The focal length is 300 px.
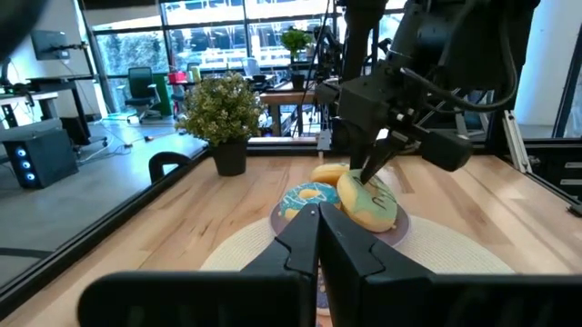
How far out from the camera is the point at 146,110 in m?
4.403

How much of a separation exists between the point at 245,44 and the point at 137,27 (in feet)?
5.114

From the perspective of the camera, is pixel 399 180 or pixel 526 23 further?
pixel 399 180

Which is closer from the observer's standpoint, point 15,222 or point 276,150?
point 276,150

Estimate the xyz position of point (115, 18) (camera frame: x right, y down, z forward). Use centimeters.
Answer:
(-248.4, -206.8, 406.2)

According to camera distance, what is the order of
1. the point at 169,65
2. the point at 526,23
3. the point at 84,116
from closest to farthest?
1. the point at 526,23
2. the point at 84,116
3. the point at 169,65

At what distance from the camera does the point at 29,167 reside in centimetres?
269.0

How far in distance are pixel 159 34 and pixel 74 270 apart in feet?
14.706

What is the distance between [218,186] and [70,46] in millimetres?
4393

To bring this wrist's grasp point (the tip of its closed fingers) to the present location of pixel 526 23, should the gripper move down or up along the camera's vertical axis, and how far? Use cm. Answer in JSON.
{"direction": "up", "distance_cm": 13.1}

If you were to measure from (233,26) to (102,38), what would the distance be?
6.404ft

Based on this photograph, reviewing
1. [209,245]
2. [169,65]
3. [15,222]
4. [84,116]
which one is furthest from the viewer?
[169,65]

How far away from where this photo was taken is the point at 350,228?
0.082 meters

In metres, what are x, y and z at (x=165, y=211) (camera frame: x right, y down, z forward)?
(-0.225, 0.078, 0.514)

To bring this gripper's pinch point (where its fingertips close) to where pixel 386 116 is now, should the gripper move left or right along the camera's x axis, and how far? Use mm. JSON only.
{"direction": "right", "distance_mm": 81}

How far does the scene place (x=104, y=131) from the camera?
13.907ft

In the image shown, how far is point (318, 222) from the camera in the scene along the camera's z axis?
8.8cm

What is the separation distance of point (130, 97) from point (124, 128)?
0.471 meters

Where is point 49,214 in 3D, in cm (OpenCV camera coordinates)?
(-185.6, 36.7, 221.9)

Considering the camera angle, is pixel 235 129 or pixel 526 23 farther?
pixel 235 129

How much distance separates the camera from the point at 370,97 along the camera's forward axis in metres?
0.284

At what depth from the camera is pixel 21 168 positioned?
2701 mm

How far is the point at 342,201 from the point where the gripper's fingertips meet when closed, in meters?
0.273

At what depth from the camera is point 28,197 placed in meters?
2.559

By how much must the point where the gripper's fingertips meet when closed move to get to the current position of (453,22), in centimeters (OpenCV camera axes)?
(11.4, -13.1, 11.7)

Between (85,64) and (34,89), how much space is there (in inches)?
39.27

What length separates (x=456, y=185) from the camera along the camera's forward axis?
0.557m
